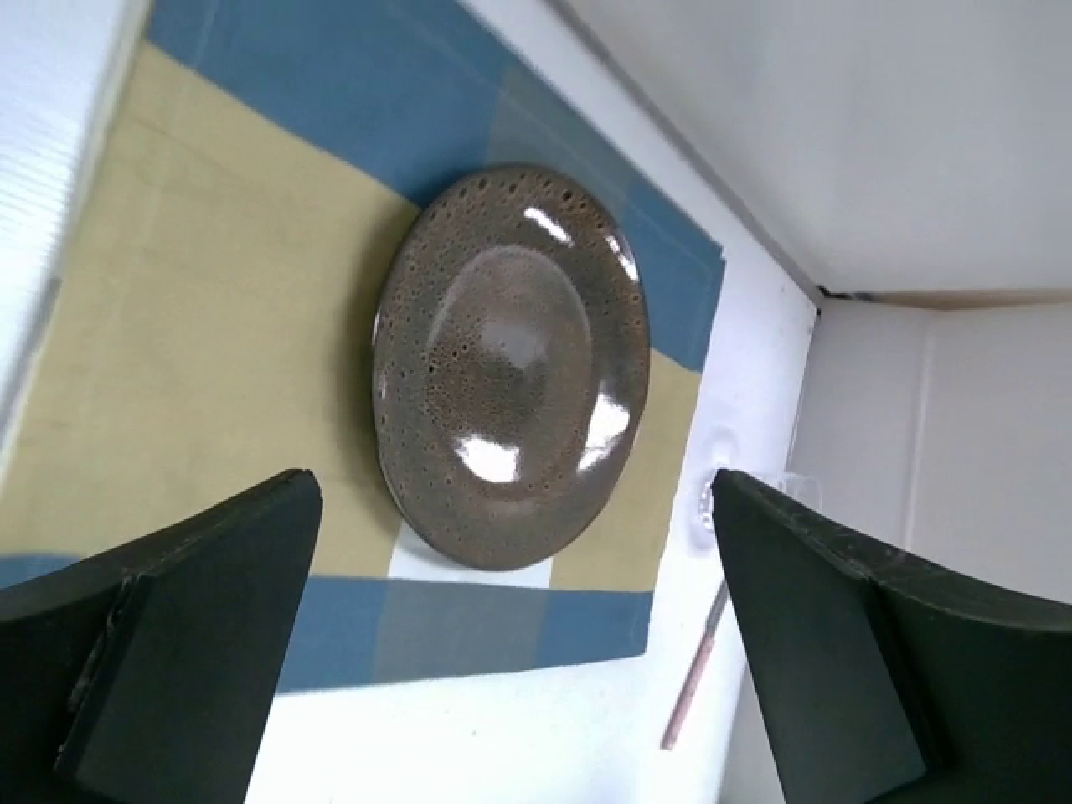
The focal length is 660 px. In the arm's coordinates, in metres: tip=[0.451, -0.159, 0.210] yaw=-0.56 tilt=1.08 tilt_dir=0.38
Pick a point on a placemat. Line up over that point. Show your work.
Placemat: pixel (288, 133)
Spot straight below the gripper: (196, 422)
Gap right in the image ≈ 0.044 m
Gap up in the image ≈ 0.126 m
Image right, in the arm's axes = (cos(yaw), sin(yaw)) = (cos(-0.56), sin(-0.56)) = (0.847, -0.531)
Image up, in the arm's axes = (-sin(yaw), cos(yaw)) = (0.531, 0.847)
Move = gap right * image right + gap up * image up = 0.044 * (0.847, -0.531) + 0.126 * (0.531, 0.847) = (0.104, 0.083) m
Goal = tip + move = (0.451, -0.159) + (0.104, 0.083) = (0.555, -0.076) m
Distance to move = sqrt(0.104^2 + 0.083^2) = 0.133 m
Lined up to begin with (within 0.02 m)? 0.133 >= 0.02, so no
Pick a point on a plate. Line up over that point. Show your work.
Plate: pixel (511, 359)
Spot straight below the gripper: (196, 422)
Gap right in the image ≈ 0.183 m
Gap up in the image ≈ 0.022 m
Image right, in the arm's axes = (cos(yaw), sin(yaw)) = (cos(-0.56), sin(-0.56)) = (0.847, -0.531)
Image up, in the arm's axes = (-sin(yaw), cos(yaw)) = (0.531, 0.847)
Move = gap right * image right + gap up * image up = 0.183 * (0.847, -0.531) + 0.022 * (0.531, 0.847) = (0.167, -0.079) m
Goal = tip + move = (0.451, -0.159) + (0.167, -0.079) = (0.618, -0.238) m
Distance to move = sqrt(0.167^2 + (-0.079)^2) = 0.185 m
Lined up to begin with (within 0.02 m)? 0.185 >= 0.02, so no
